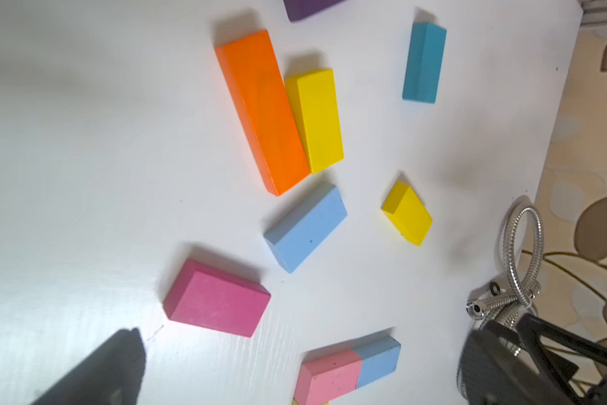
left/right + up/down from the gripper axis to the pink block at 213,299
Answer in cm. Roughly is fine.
left by 5 cm; down by 7 cm

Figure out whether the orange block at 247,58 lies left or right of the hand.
left

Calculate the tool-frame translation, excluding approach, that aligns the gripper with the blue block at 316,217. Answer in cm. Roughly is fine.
right by 1 cm; down by 5 cm

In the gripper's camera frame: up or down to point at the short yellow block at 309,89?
up

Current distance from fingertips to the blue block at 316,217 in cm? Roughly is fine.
14 cm

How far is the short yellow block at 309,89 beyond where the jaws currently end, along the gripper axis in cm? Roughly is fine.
14 cm

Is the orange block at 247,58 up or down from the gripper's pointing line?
up

